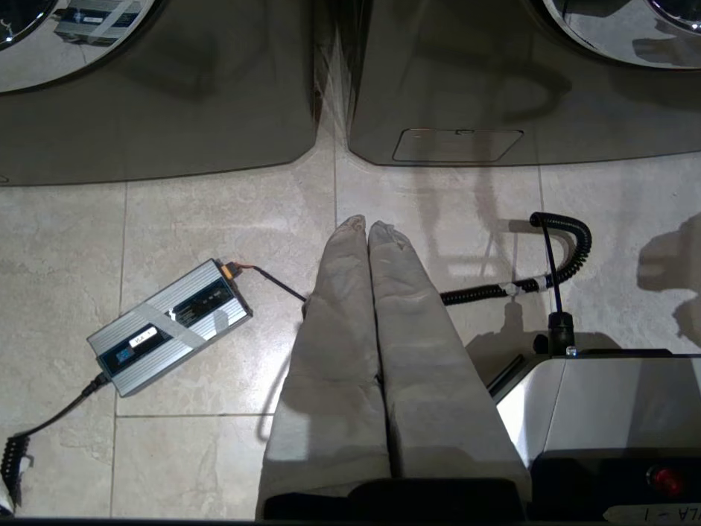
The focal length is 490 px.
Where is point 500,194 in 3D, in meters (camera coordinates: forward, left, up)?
(0.801, -0.239, 0.111)

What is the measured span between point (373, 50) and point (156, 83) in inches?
8.82

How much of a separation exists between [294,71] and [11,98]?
0.294 metres

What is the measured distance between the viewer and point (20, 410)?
696 mm

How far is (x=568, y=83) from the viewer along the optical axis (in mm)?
539

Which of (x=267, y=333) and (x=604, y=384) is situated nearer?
(x=604, y=384)

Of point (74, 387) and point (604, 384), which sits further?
point (74, 387)

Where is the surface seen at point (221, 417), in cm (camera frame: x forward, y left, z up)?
(71.1, 19.1, -22.8)

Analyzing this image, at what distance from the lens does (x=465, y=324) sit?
0.763 meters

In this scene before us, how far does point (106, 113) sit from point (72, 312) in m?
0.341

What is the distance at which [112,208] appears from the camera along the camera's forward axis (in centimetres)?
75.1

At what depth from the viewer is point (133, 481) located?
0.688 meters

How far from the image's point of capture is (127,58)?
44.7 centimetres

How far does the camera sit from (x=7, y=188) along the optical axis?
744 mm

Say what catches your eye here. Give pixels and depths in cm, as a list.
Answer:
- grey power brick (171, 325): 68.4 cm

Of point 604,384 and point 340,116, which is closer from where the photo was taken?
point 604,384

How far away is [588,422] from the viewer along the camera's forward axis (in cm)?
50.1

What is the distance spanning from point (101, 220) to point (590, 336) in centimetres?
77.8
